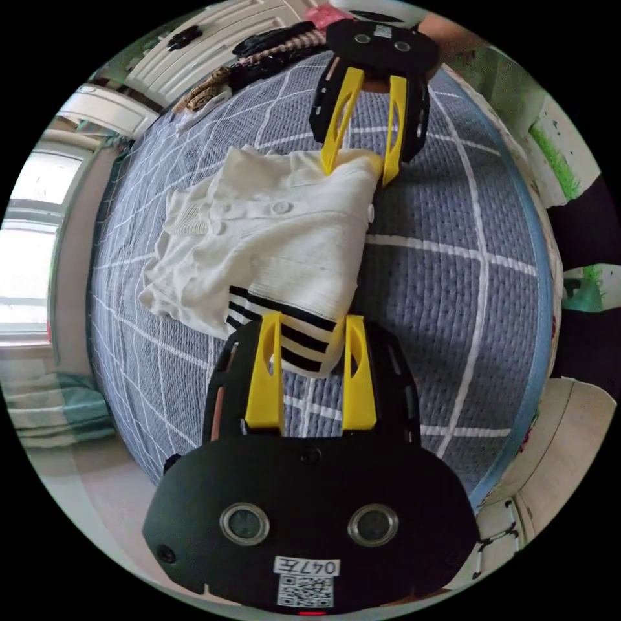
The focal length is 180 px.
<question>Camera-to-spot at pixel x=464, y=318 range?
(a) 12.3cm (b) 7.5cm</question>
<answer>a</answer>
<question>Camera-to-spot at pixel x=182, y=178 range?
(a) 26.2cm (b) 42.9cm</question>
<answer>a</answer>
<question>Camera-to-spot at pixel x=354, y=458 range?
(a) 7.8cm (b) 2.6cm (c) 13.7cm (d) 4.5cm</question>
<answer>d</answer>
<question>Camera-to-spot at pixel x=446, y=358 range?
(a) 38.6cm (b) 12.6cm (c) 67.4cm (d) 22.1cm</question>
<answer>b</answer>
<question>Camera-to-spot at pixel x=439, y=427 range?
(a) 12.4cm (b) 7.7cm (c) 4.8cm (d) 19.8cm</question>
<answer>a</answer>
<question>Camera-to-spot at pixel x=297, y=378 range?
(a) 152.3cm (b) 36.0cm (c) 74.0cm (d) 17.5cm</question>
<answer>d</answer>
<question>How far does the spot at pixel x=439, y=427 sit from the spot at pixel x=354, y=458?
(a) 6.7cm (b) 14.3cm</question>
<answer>b</answer>
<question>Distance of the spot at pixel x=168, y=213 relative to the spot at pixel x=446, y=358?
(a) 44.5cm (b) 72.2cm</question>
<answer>a</answer>
